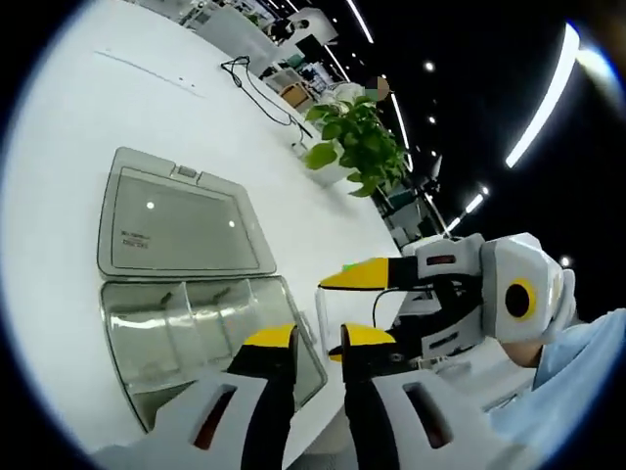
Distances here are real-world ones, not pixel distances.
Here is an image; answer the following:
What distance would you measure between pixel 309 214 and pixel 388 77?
201.70 inches

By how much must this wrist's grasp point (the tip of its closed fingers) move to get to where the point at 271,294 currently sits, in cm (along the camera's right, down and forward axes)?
(-4.9, 0.0, 7.4)

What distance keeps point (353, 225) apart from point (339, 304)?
1.366ft

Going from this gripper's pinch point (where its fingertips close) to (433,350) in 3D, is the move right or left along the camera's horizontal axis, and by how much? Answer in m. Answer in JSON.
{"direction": "right", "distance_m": 0.083}

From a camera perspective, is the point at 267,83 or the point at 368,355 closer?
the point at 368,355

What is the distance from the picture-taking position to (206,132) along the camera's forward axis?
0.267 m

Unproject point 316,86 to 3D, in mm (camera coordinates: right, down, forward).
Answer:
(-48, -3719, 4260)

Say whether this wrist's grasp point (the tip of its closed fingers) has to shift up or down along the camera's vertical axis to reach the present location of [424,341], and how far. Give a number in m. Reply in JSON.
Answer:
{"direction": "down", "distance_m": 0.020}

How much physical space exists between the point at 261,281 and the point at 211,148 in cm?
22.1

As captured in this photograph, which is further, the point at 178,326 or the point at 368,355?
the point at 178,326

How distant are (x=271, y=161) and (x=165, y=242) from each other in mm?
343

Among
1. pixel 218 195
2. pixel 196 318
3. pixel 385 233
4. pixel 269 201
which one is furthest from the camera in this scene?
pixel 385 233

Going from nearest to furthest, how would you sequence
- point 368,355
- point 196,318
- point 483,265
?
point 368,355 < point 483,265 < point 196,318

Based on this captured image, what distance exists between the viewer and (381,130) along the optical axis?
0.541 metres

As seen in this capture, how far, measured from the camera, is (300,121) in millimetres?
944

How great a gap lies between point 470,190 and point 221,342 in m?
4.979

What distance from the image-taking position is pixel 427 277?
127 mm

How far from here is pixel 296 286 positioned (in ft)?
0.923

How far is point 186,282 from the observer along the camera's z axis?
0.376 ft

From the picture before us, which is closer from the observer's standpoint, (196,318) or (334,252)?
(196,318)

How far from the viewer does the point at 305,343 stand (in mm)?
172

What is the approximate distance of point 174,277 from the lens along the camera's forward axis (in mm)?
107

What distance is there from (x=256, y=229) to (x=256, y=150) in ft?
0.814

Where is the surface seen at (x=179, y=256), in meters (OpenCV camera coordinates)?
(-0.104, 0.016, 0.128)

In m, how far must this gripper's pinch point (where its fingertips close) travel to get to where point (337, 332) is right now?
0.214

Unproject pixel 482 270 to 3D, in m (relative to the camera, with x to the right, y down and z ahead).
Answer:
(0.126, 0.028, 0.119)

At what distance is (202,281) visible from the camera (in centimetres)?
12.7
